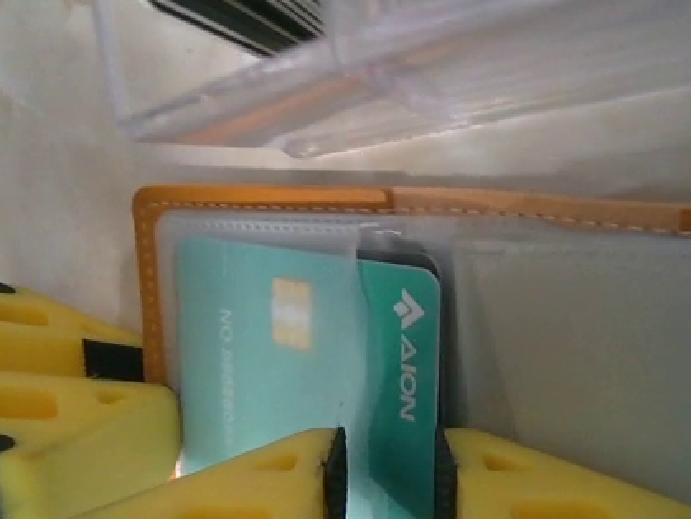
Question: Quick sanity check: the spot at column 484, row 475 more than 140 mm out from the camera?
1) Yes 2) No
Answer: 2

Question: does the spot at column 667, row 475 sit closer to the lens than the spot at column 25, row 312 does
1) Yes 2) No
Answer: 1

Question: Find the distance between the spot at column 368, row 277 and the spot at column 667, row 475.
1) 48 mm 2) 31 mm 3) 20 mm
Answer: 1

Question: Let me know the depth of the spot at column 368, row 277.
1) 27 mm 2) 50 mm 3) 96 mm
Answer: 3

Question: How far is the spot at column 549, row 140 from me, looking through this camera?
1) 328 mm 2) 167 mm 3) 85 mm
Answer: 3

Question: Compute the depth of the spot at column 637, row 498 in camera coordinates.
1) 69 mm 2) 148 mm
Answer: 1

